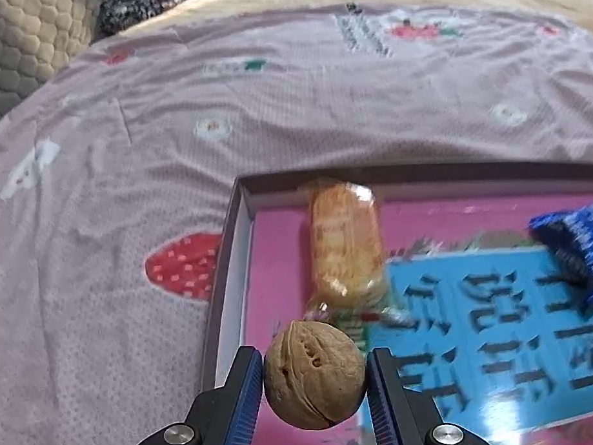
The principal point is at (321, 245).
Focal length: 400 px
Prompt: In the camera's frame, with x right, y down, z forward, what is the (x, y, z) position of the walnut in mm?
Response: (-1, 34, 110)

